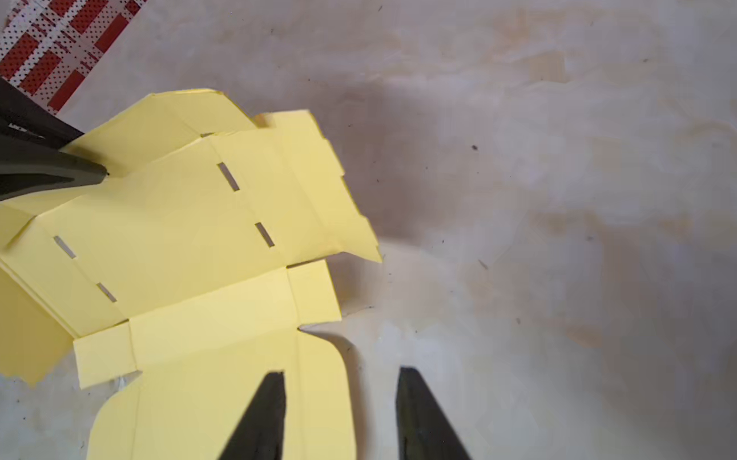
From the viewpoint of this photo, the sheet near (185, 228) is 25 centimeters away.
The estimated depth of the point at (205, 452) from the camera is 26 centimeters.
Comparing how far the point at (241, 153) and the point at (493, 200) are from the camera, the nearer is the point at (241, 153).
